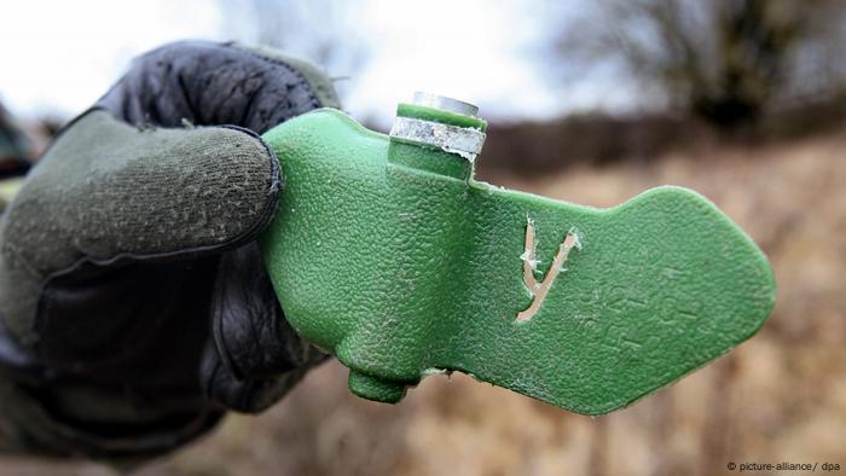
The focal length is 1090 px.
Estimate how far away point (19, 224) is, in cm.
31.6
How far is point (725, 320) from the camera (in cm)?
22.3
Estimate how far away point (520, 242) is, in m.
0.246
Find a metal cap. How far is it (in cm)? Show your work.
Pixel: (441, 129)
Edges: (397, 116), (484, 137)
Apparent size = √((484 − 397)² + (137 − 116)²) = 89 px
Actual size ≈ 2.0 cm
Distance from the camera = focal length × actual size / apparent size = 1090 × 2.0 / 89 = 24.5 cm
